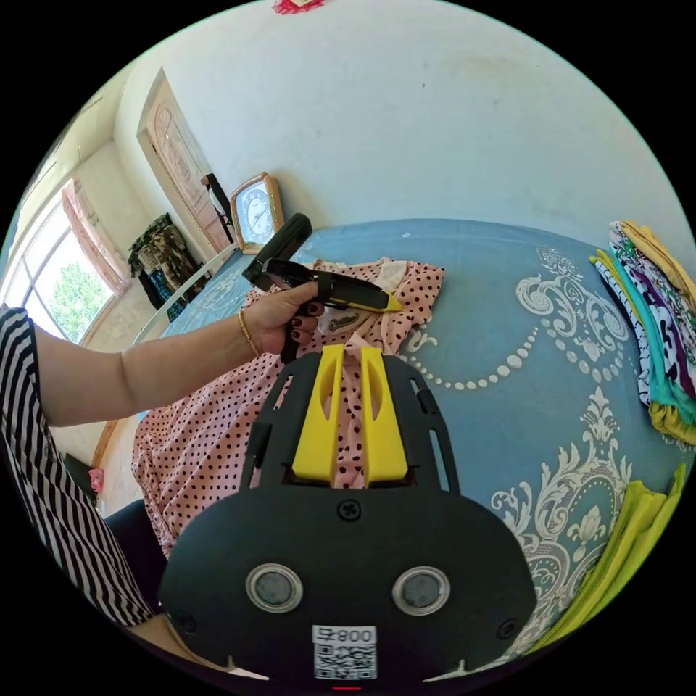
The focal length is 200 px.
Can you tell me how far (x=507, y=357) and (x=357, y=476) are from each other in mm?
212

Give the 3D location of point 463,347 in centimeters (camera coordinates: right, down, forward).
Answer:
(13.9, -0.9, 22.6)

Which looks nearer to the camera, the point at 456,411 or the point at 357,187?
the point at 456,411

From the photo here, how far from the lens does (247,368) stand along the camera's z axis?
326 millimetres

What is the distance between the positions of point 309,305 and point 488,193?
531mm

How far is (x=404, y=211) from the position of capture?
50.4cm

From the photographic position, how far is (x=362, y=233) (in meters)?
0.532

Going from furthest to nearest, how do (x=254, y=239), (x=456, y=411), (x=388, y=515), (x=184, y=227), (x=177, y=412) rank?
1. (x=184, y=227)
2. (x=254, y=239)
3. (x=177, y=412)
4. (x=456, y=411)
5. (x=388, y=515)

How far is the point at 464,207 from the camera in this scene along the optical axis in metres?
0.406

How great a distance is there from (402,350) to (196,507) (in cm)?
36.9

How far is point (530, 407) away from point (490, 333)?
106mm

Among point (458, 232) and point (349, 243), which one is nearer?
point (458, 232)

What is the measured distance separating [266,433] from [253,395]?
0.803ft

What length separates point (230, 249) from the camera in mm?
843

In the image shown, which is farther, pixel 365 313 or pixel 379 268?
pixel 379 268

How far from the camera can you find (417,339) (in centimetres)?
25.7

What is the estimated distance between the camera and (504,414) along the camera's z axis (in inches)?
6.46

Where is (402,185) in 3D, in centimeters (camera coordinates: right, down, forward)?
(14.8, -47.1, 44.3)

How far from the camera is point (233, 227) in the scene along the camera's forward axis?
3.028 ft

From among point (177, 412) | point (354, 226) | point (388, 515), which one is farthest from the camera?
point (354, 226)

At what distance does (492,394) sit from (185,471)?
44.1cm

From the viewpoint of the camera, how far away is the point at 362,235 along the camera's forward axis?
0.518m

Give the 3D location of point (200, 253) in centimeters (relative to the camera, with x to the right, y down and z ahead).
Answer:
(-138.0, -93.6, 144.9)
